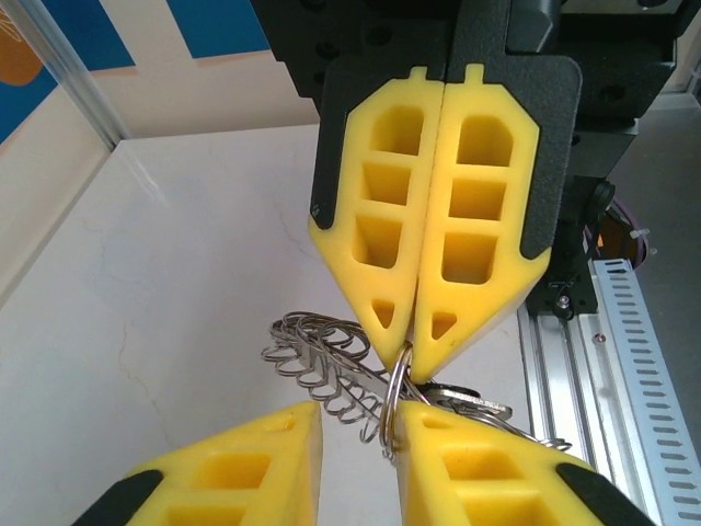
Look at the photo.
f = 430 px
How much farther off is the spot at pixel (106, 43) than the spot at pixel (537, 212)?
Answer:
About 25.3 in
Give the depth of the spot at pixel (479, 374) relative to the camera.
Answer:
About 17.2 in
Is the spot at pixel (629, 227) or the spot at pixel (531, 137) the nearer one?
Answer:
The spot at pixel (531, 137)
